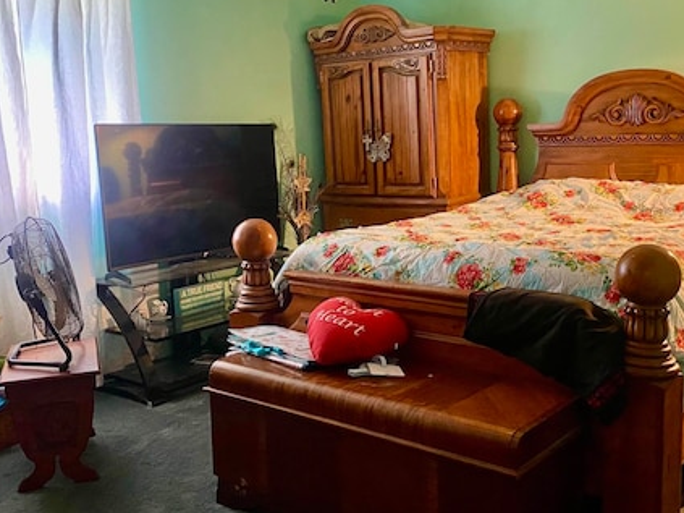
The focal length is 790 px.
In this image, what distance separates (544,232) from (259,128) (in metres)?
1.90

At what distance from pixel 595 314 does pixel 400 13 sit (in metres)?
3.32

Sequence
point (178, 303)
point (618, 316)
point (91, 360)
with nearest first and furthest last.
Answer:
point (618, 316) < point (91, 360) < point (178, 303)

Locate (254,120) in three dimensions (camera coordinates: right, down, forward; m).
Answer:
(-0.54, -0.83, 4.83)

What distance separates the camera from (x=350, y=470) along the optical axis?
2.29 meters

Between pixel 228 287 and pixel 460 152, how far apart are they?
162cm

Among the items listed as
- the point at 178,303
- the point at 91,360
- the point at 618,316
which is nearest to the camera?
the point at 618,316

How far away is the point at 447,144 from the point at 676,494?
285 centimetres

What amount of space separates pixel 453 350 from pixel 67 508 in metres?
1.42

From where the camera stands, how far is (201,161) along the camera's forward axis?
4.18 meters

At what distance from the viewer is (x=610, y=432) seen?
2.14 metres

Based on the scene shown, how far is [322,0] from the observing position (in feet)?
17.1

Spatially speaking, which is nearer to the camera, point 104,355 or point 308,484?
point 308,484

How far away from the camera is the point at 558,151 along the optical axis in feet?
15.0

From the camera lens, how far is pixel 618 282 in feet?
6.69

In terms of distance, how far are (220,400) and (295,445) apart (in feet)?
1.06

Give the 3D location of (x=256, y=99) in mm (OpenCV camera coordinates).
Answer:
(-524, -962, 4820)

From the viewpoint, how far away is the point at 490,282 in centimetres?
247

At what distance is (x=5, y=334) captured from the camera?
142 inches

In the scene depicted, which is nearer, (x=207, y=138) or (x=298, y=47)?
(x=207, y=138)

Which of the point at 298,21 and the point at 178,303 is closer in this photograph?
the point at 178,303

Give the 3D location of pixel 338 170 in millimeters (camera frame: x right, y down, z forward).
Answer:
(-20, -561, 5134)

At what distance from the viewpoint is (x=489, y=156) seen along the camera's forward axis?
502 centimetres
